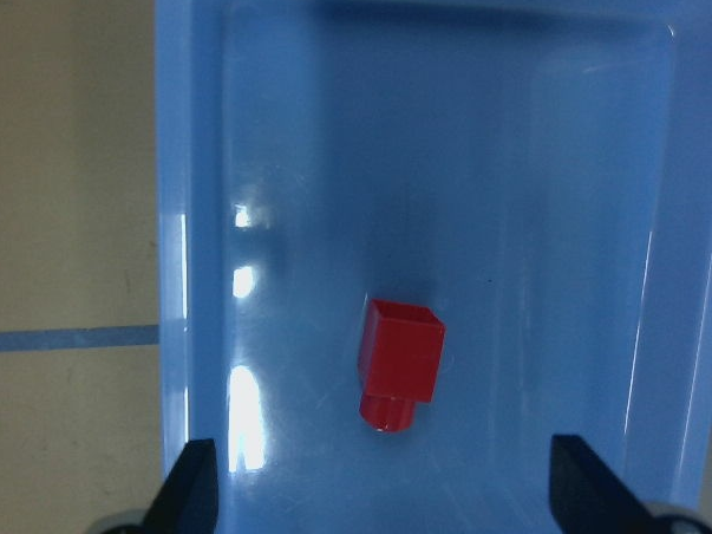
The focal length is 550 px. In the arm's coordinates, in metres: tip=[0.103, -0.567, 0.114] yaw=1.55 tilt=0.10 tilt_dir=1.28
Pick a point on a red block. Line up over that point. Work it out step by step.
Red block: at (403, 336)
Going straight down, the gripper lands at: (340, 334)
Gap right in the picture ≈ 0.026 m
Gap up in the picture ≈ 0.008 m
Picture right, in the arm's axes = (cos(yaw), sin(yaw)) = (cos(1.55), sin(1.55)) = (0.021, 1.000)
Picture up, in the arm's axes = (-sin(yaw), cos(yaw)) = (-1.000, 0.021)
Move = gap right · picture right + gap up · picture up = 0.026 · (0.021, 1.000) + 0.008 · (-1.000, 0.021) = (-0.007, 0.026) m
Target = tip + move = (0.103, -0.567) + (-0.007, 0.026) = (0.096, -0.541) m
Distance to move = √((-0.007)² + 0.026²) = 0.027 m
Lined up to begin with (within 0.02 m)? 0.027 ≥ 0.02, so no
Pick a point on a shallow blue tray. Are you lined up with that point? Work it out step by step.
Shallow blue tray: at (477, 144)
Going straight down, the gripper lands at: (340, 334)
Gap right in the picture ≈ 0.069 m
Gap up in the picture ≈ 0.092 m
Picture right, in the arm's axes = (cos(yaw), sin(yaw)) = (cos(1.55), sin(1.55)) = (0.021, 1.000)
Picture up, in the arm's axes = (-sin(yaw), cos(yaw)) = (-1.000, 0.021)
Move = gap right · picture right + gap up · picture up = 0.069 · (0.021, 1.000) + 0.092 · (-1.000, 0.021) = (-0.091, 0.071) m
Target = tip + move = (0.103, -0.567) + (-0.091, 0.071) = (0.012, -0.496) m
Distance to move = √((-0.091)² + 0.071²) = 0.115 m
Lined up (within 0.02 m)? 0.115 ≥ 0.02, so no
